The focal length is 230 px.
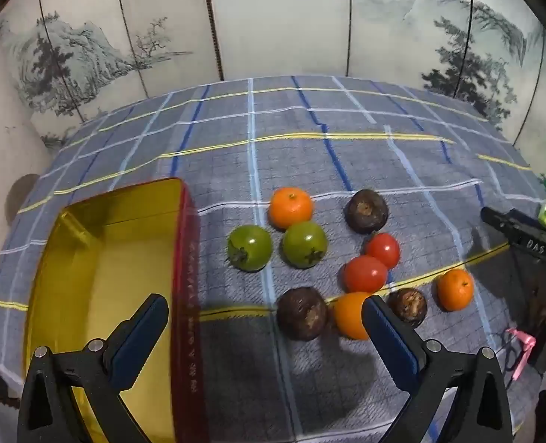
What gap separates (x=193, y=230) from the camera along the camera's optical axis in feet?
0.61

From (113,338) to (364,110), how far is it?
448 millimetres

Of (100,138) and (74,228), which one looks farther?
(100,138)

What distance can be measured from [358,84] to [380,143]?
0.28 meters

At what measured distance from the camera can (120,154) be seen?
316mm

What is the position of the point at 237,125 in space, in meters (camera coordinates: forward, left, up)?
(0.330, 0.053, 0.149)

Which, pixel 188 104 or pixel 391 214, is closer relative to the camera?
pixel 391 214

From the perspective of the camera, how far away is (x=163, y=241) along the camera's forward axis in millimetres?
204

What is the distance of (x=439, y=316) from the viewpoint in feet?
0.47

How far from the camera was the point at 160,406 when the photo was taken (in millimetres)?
113

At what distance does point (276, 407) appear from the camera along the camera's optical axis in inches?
4.57

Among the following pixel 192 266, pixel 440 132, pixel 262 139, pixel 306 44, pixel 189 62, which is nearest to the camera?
pixel 192 266

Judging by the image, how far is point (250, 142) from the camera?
295 millimetres

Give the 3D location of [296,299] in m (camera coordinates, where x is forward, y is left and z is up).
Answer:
(0.142, -0.016, -0.050)

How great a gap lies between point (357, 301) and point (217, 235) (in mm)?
133

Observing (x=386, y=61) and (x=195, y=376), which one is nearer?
(x=195, y=376)

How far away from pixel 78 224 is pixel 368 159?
369mm

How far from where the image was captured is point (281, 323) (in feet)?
0.46

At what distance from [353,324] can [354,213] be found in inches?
3.98

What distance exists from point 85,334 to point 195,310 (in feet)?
0.42

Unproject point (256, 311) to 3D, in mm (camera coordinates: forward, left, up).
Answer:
(159, 12, -66)

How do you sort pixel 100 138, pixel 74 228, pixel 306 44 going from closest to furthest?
pixel 74 228 → pixel 100 138 → pixel 306 44

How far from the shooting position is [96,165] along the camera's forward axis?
12.10 inches
